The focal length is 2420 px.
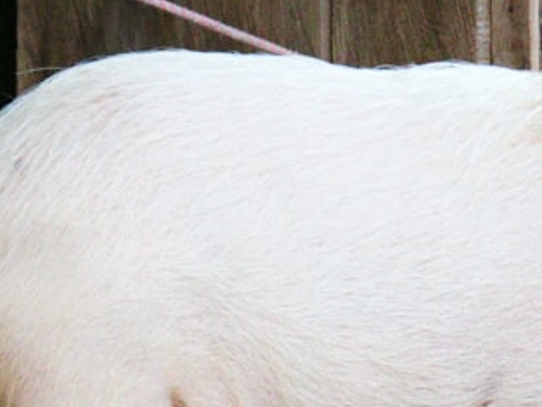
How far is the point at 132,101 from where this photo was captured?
11.9ft

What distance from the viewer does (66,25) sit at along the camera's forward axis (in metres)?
4.73

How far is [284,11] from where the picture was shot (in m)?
4.33

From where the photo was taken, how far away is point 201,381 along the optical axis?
3.48 metres

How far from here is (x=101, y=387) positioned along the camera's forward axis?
11.2 ft
